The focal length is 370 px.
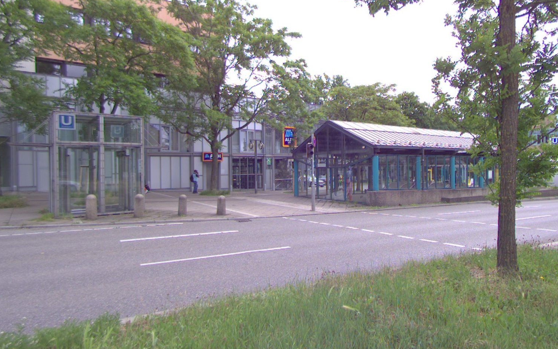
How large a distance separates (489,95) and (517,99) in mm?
314

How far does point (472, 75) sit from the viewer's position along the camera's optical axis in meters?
4.30

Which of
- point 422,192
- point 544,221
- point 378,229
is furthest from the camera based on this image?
point 422,192

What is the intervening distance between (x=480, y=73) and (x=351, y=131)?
1566cm

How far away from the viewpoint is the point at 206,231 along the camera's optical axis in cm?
993

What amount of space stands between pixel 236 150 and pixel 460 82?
2844cm

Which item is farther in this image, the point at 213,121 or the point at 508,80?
the point at 213,121

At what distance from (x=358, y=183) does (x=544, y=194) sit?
1465cm

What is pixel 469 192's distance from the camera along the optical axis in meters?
23.2

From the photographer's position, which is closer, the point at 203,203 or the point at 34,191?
the point at 203,203

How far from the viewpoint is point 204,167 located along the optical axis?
3145 centimetres

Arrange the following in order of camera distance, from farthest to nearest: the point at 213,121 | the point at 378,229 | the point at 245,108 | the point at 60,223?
the point at 245,108, the point at 213,121, the point at 60,223, the point at 378,229

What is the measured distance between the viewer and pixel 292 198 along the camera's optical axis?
21.0 meters

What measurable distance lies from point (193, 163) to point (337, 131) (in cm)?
1276

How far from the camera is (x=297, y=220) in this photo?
40.0 ft

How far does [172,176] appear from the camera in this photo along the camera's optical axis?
29.3m

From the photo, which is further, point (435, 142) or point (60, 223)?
point (435, 142)

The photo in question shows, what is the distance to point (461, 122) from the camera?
15.1 feet

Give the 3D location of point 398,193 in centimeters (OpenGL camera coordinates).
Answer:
(638, -96, -1923)

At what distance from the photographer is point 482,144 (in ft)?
15.1

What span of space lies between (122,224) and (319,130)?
13446 millimetres

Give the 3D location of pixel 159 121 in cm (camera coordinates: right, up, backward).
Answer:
(-910, 387, -2873)

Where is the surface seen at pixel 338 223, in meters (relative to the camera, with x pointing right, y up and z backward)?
(1.80, -1.43, -11.02)
